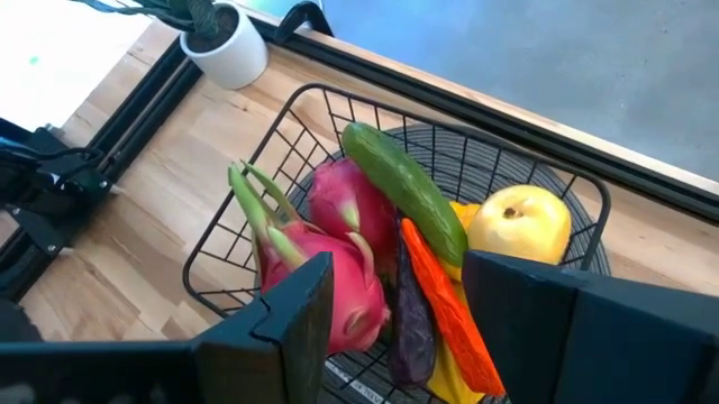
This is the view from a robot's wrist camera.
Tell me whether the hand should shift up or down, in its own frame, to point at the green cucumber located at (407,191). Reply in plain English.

Shift down.

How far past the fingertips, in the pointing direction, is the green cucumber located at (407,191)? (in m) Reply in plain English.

Something like 0.200m.

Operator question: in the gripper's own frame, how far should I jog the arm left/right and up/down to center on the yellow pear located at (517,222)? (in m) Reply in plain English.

You'd move 0.099m to the right and 0.049m down.

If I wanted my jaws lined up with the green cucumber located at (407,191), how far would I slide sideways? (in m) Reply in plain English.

Close to 0.024m to the right.

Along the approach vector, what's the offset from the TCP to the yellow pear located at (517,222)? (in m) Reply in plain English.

Roughly 0.145m.

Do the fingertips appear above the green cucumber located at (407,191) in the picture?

No.

